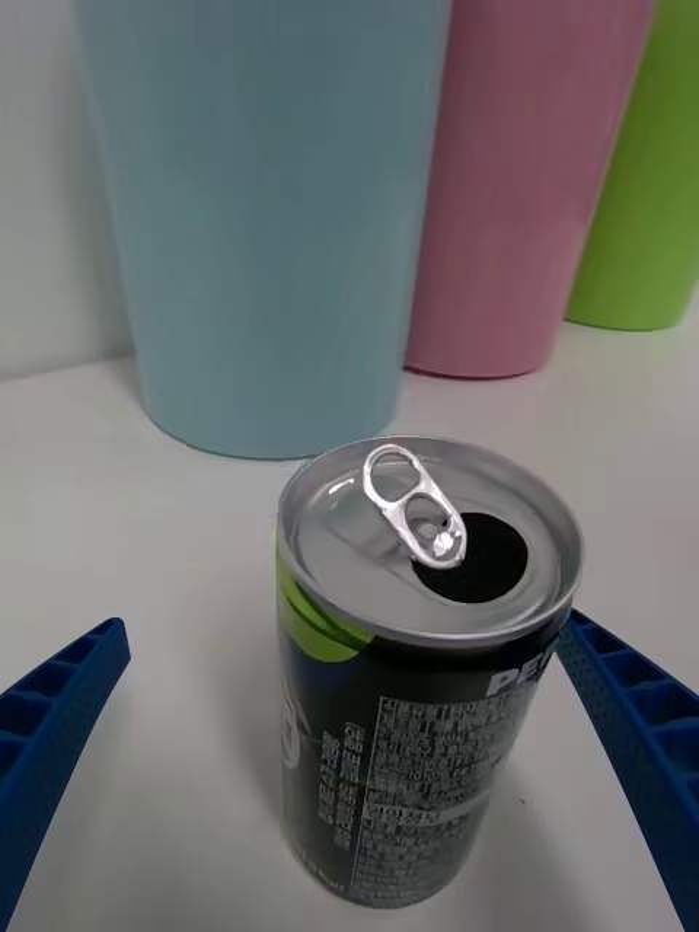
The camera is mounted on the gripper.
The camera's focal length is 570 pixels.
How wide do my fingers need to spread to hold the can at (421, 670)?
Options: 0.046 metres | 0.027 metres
0.046 metres

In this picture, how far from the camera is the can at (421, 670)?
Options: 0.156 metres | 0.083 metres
0.083 metres

